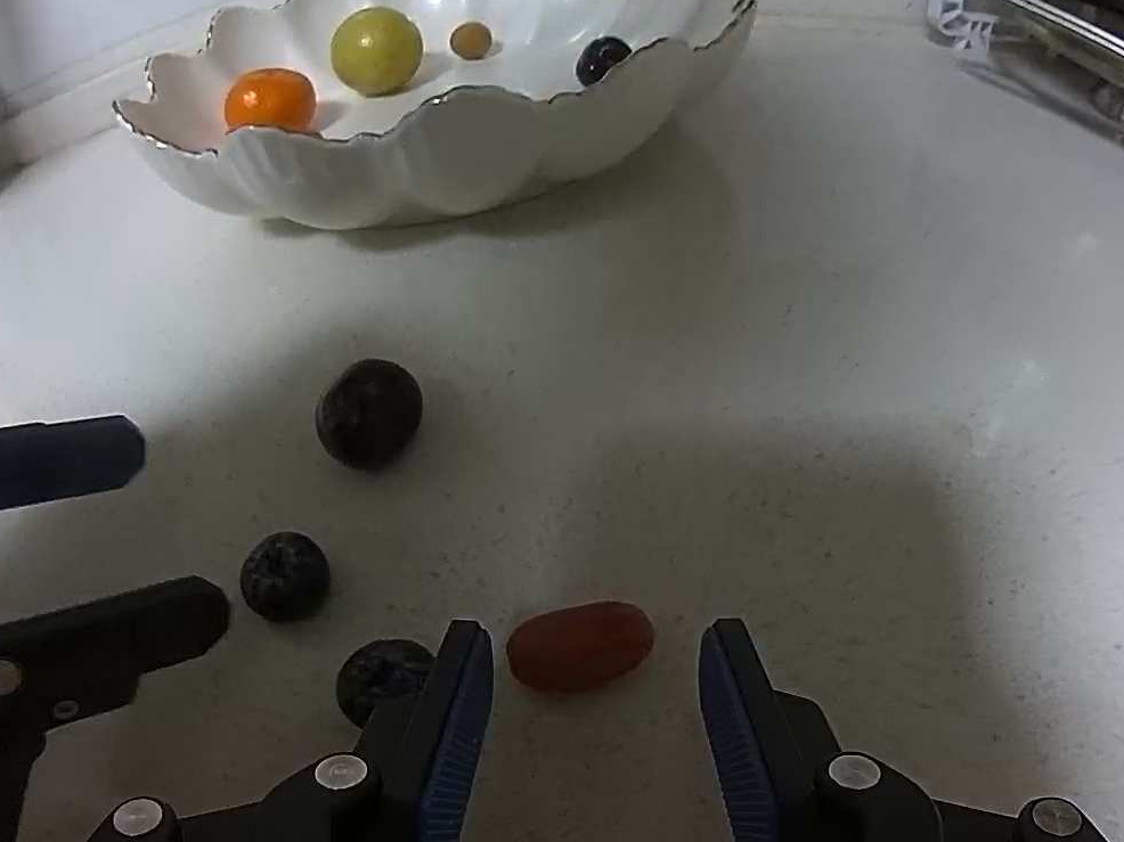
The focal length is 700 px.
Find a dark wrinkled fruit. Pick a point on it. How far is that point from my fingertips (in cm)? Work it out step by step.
Where the fingertips would meet: at (601, 643), depth ~ 12.9 cm
Dark wrinkled fruit: at (366, 419), depth ~ 16.7 cm
Ahead = object depth - fingertip depth = 16.7 - 12.9 = 3.8 cm
Right of the fingertips ~ -5.7 cm
Down from the fingertips ~ -4.4 cm
Total distance = sqrt(ahead**2 + right**2 + down**2) = sqrt(3.8**2 + (-5.7)**2 + (-4.4)**2) = 8.1 cm
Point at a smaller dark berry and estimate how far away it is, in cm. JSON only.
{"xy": [284, 573], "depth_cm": 14.7}
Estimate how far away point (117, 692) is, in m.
0.094
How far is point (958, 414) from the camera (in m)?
0.182
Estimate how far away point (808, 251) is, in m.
0.230
